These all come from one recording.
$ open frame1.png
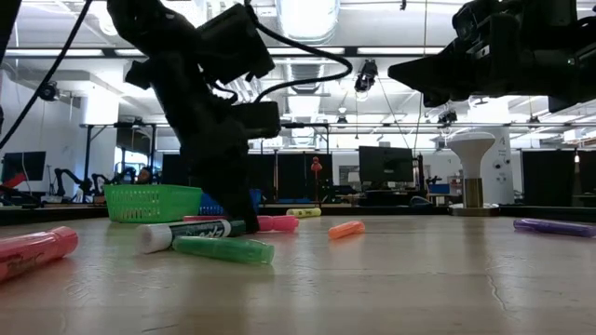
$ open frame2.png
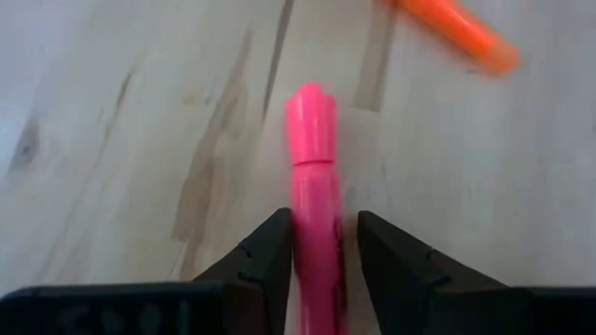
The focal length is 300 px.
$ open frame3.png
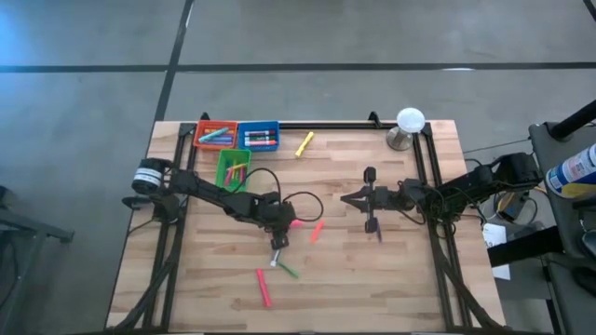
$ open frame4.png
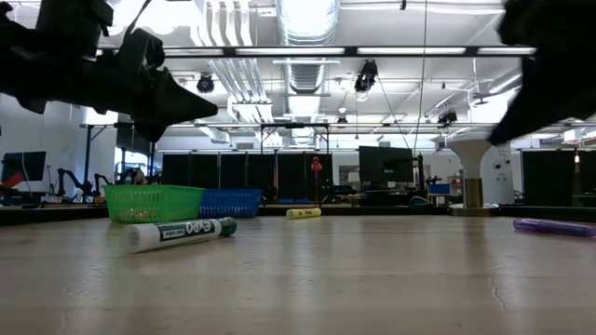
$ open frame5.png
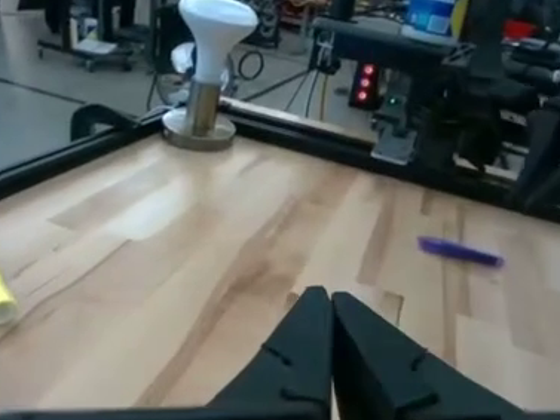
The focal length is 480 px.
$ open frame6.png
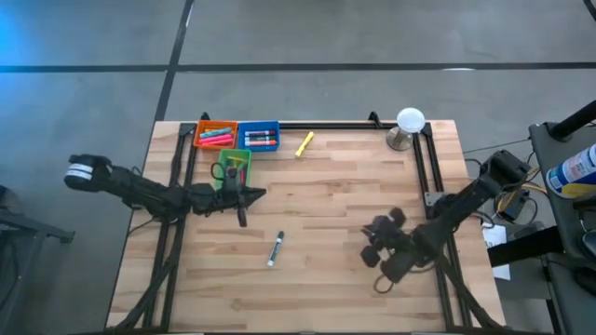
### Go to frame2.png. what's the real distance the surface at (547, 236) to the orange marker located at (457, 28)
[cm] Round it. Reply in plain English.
Somewhere around 9 centimetres.

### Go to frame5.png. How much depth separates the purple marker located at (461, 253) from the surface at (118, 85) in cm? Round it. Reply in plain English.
by 323 centimetres

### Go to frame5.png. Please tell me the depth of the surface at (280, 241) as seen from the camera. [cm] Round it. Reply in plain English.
I'd estimate 45 centimetres.

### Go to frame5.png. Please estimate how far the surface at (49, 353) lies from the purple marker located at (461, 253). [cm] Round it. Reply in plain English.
That's roughly 38 centimetres.

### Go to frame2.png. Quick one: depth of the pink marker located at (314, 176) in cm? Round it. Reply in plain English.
10 centimetres or so.

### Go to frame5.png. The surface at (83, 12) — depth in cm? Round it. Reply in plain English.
Maybe 408 centimetres.

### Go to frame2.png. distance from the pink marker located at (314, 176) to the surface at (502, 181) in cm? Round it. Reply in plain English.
8 centimetres or so.

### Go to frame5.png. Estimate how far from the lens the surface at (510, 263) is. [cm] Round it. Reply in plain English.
The surface at (510, 263) sits about 49 centimetres away.

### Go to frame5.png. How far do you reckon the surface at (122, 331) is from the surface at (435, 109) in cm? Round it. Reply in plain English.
Roughly 47 centimetres in a straight line.

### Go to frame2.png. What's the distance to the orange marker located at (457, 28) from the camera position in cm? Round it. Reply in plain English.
It's roughly 12 centimetres from the lens.

